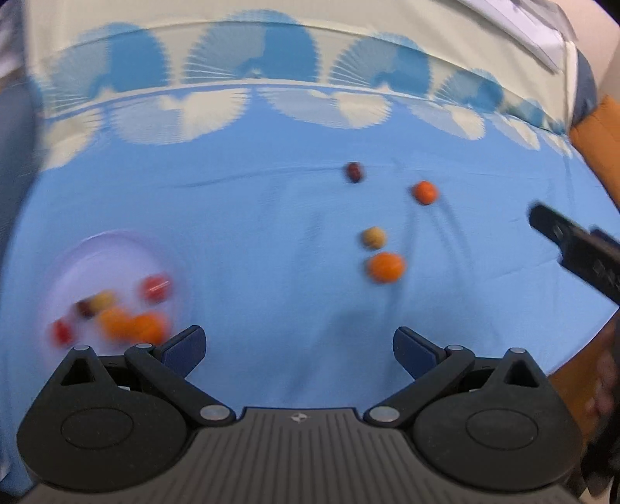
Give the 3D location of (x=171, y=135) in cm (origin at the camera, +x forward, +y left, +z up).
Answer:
(42.2, 22.2, 21.0)

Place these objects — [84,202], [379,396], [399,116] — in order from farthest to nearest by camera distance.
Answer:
[399,116]
[84,202]
[379,396]

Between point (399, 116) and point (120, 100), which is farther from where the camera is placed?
point (399, 116)

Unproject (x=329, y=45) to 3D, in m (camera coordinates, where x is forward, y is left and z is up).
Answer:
(0.475, -0.058, 0.440)

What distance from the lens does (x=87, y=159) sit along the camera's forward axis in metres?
0.381

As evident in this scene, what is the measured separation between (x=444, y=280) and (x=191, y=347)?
0.315 meters

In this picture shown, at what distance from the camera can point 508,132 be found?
2.006ft

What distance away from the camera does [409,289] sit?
1.053ft

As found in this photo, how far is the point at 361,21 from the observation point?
0.438m

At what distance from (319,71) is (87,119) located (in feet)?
1.614

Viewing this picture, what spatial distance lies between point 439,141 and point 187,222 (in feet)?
1.626

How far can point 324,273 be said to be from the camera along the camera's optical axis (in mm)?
324

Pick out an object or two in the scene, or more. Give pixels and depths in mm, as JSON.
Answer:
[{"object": "lilac plate", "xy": [89, 256], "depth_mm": 279}, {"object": "blue sheet", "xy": [271, 240], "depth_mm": 340}]

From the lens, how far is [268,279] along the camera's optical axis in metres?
0.312

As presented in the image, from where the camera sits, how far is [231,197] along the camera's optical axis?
36.7cm

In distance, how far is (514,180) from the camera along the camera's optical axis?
1.608 feet

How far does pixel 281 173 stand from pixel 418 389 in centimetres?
37.2

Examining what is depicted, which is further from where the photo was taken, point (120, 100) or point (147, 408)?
point (120, 100)
